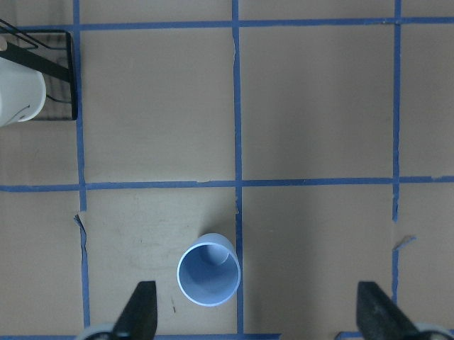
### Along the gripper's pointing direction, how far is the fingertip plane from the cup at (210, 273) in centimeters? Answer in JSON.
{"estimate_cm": 31.7}

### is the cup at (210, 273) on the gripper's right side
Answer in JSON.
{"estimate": false}

